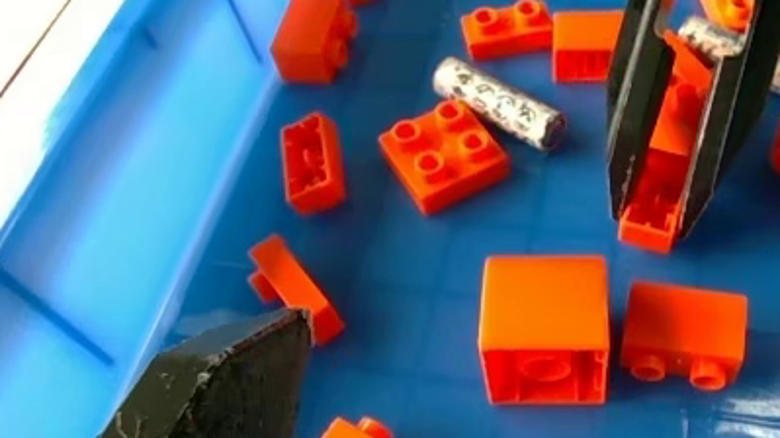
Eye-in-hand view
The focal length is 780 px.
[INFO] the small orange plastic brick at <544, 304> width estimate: 2.9 centimetres.
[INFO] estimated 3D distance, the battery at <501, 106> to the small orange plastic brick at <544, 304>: 8.4 centimetres.
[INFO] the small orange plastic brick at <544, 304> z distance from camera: 17.9 centimetres.
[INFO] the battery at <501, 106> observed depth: 23.8 centimetres.
